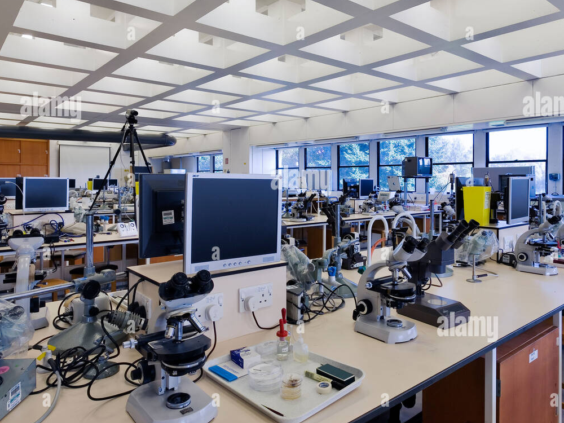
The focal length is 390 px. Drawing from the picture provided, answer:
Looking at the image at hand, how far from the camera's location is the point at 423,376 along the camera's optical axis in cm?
116

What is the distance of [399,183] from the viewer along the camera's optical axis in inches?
268

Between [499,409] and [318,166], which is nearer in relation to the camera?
[499,409]

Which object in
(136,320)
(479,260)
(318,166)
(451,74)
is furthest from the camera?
(318,166)

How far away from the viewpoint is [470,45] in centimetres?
433

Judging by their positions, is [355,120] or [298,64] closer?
[298,64]

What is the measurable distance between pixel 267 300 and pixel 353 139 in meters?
8.31

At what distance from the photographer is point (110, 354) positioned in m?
1.35

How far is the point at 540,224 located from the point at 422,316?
1869 millimetres

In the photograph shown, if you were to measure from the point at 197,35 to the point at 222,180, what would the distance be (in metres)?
4.31

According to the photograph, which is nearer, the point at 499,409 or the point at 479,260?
the point at 499,409

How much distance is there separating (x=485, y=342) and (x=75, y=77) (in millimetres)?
6426

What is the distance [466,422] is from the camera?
165cm

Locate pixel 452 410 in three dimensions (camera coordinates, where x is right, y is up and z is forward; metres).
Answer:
(0.77, -0.90, 1.72)

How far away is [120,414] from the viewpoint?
101 centimetres

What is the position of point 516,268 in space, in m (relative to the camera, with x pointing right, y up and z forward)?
(1.59, -0.38, 2.54)

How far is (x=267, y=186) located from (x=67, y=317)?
1027 mm

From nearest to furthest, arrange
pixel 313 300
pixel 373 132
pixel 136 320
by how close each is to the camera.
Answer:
pixel 136 320, pixel 313 300, pixel 373 132

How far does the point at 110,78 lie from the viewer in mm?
6270

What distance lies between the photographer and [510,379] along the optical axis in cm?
151

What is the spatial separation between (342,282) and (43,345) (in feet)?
4.40

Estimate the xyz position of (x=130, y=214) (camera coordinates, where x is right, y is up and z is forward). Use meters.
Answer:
(-2.10, -0.04, 5.48)

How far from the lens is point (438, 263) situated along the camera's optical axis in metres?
1.77
